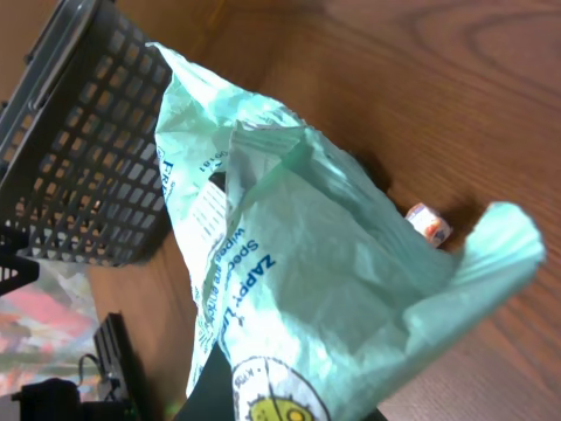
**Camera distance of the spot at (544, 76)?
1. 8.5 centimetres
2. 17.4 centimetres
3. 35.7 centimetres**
3. 35.7 centimetres

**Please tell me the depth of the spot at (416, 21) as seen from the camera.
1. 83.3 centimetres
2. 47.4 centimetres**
2. 47.4 centimetres

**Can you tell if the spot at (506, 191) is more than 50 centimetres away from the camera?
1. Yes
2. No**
2. No

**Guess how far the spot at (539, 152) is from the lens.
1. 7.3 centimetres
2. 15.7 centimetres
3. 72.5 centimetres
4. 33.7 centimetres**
4. 33.7 centimetres

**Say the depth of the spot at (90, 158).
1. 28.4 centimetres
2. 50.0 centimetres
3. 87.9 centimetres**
2. 50.0 centimetres

